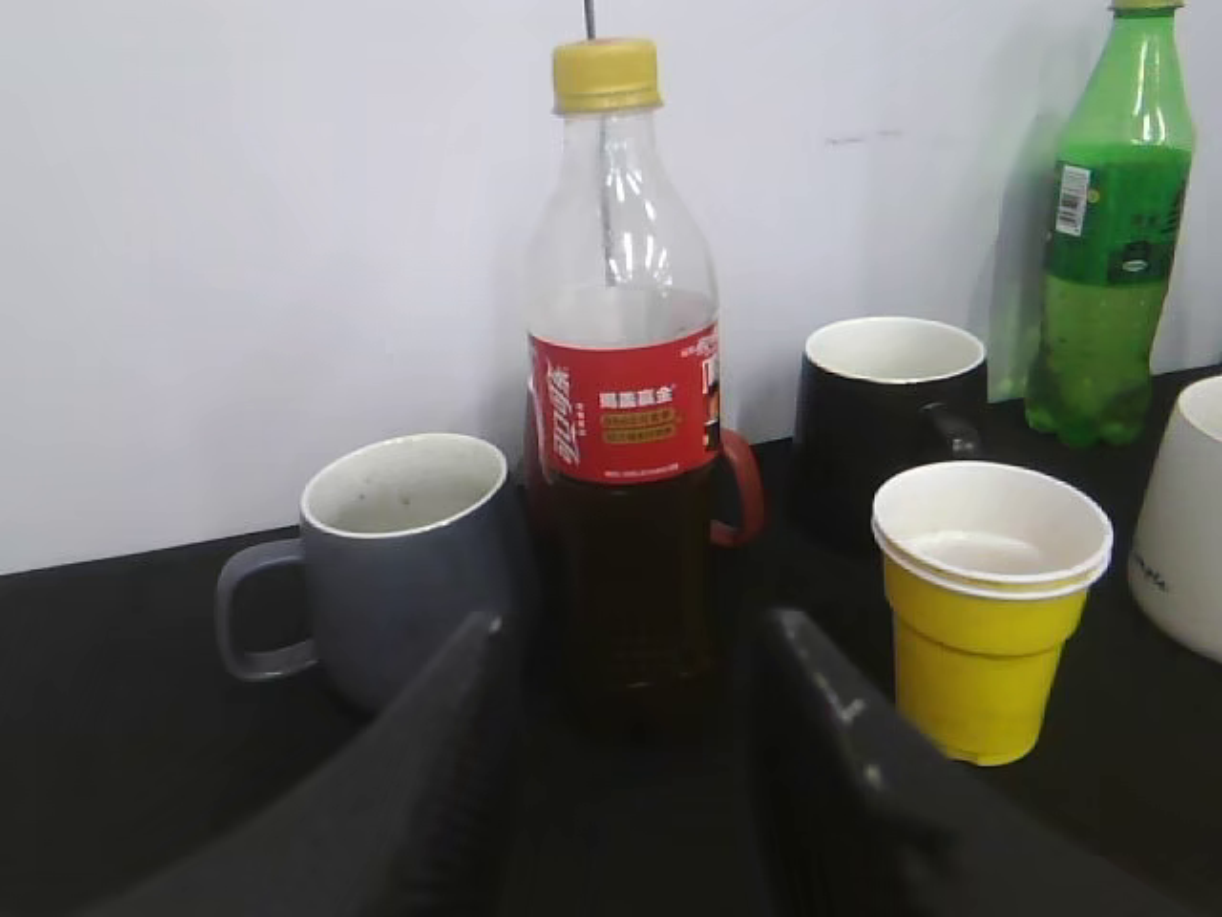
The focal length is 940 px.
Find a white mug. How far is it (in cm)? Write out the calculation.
Pixel: (1173, 558)
Edge pixels: (1175, 407), (1175, 639)
Size in pixels = 639 - 407 = 232 px
Real size ≈ 8.9 cm
Distance from the camera = focal length * real size / size in pixels = 940 * 8.9 / 232 = 36.1 cm
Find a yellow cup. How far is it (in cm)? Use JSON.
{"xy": [995, 549], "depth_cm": 33.3}
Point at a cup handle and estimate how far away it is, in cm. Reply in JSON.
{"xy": [273, 663], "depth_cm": 37.2}
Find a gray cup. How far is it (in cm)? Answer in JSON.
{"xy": [409, 545], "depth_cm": 31.1}
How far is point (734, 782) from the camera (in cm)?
31.5
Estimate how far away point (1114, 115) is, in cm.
45.9
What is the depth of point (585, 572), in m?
0.30
